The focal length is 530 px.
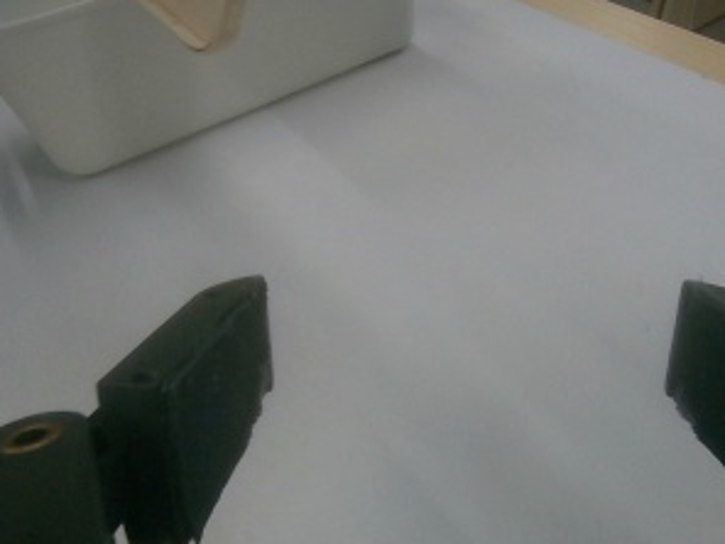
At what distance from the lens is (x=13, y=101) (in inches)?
11.90

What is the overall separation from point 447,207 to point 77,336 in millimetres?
192

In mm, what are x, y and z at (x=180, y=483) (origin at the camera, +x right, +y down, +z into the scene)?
(-23, 27, 70)

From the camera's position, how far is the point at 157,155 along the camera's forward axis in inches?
13.82

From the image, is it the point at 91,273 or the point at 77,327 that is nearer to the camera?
the point at 77,327

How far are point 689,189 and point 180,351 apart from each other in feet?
0.942

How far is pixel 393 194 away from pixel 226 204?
0.311 feet

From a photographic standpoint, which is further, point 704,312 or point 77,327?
point 77,327

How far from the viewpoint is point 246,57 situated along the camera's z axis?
343 millimetres

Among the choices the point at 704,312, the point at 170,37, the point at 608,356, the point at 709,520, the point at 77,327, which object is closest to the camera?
the point at 704,312

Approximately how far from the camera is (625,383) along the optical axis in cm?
20.6

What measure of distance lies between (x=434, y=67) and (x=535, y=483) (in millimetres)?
301

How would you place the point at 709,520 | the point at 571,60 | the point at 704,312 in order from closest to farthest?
the point at 704,312 < the point at 709,520 < the point at 571,60

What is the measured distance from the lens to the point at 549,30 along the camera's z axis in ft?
1.323

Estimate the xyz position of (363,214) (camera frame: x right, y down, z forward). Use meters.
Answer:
(0.001, -0.031, 0.292)

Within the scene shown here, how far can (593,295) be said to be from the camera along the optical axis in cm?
23.6

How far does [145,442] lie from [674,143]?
32.7 cm

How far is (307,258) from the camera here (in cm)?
27.6

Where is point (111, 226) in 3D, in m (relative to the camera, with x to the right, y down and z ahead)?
(-0.138, -0.025, 0.312)

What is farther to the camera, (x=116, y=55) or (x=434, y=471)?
(x=116, y=55)

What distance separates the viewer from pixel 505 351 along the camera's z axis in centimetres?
22.4

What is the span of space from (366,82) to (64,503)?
0.364m

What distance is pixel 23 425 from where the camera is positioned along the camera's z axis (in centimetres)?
6.9
